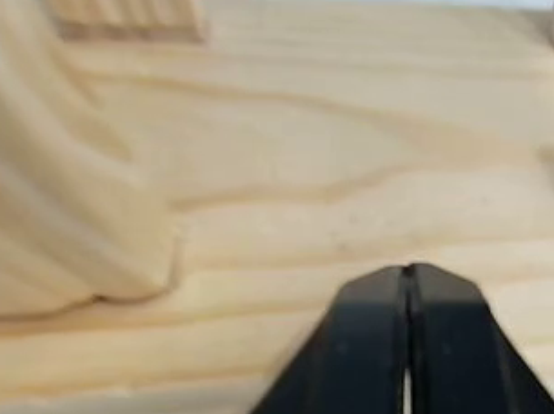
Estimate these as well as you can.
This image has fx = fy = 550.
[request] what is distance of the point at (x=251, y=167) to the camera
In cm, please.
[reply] 13.4 centimeters
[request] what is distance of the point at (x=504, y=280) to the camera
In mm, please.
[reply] 109 millimeters
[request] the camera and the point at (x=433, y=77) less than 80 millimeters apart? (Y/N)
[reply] N
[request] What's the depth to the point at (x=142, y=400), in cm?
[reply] 9.7 centimeters
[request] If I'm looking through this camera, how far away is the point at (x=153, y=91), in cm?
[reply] 15.8 centimeters
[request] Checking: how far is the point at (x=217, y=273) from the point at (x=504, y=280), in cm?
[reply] 5.9 centimeters
